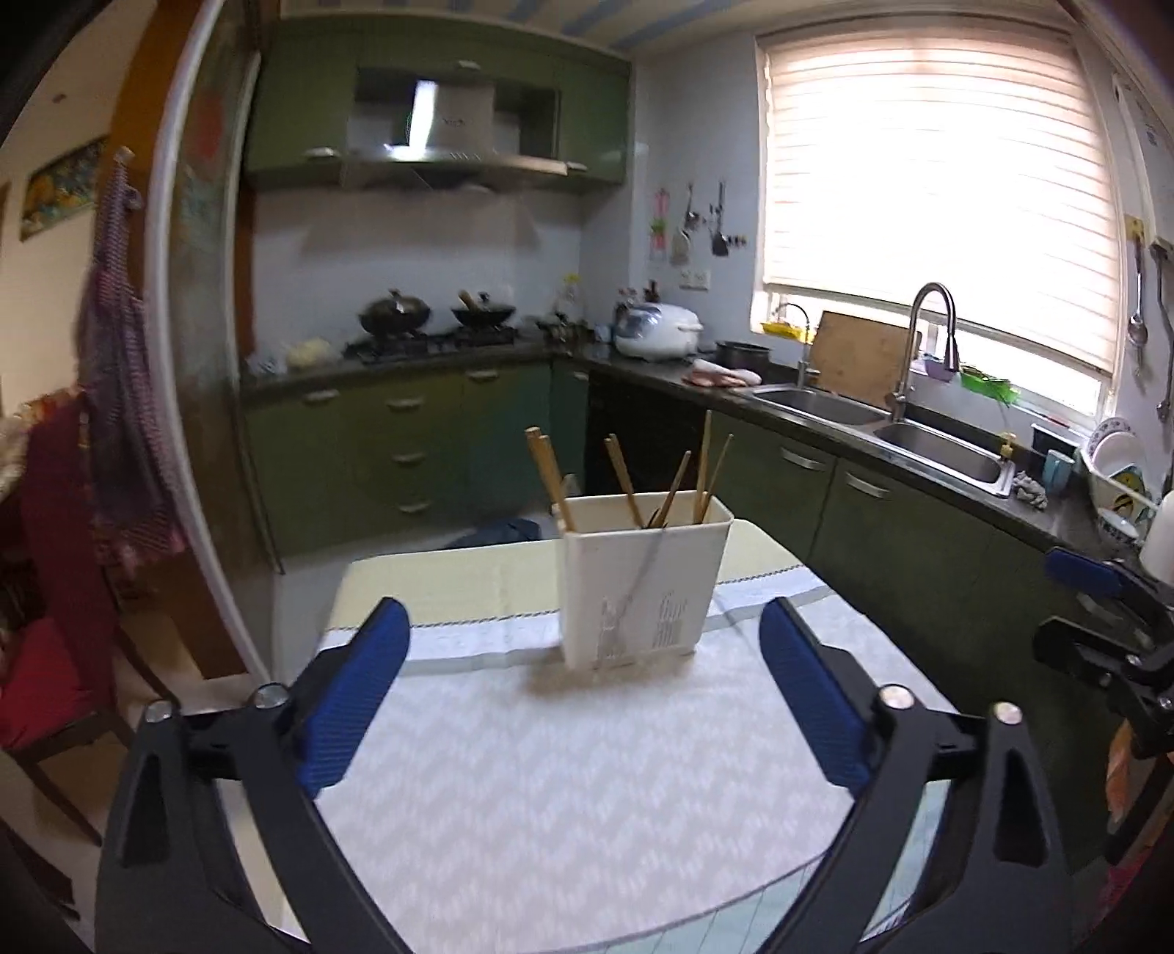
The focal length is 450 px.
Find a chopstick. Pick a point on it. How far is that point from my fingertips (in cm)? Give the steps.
Where the fingertips would meet: at (582, 599), depth: about 13.1 cm
Chopstick: at (540, 445), depth: about 32.3 cm
Forward = object depth - fingertip depth = 32.3 - 13.1 = 19.2 cm
Right of the fingertips: about -3.1 cm
Down from the fingertips: about -6.1 cm
Distance = sqrt(forward^2 + right^2 + down^2) = sqrt(19.2^2 + (-3.1)^2 + (-6.1)^2) = 20.4 cm
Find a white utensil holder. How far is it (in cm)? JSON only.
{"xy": [633, 591], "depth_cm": 36.6}
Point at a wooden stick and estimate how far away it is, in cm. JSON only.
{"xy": [658, 521], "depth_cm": 35.0}
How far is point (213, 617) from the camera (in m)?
0.950
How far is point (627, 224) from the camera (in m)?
1.959
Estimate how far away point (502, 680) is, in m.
0.387
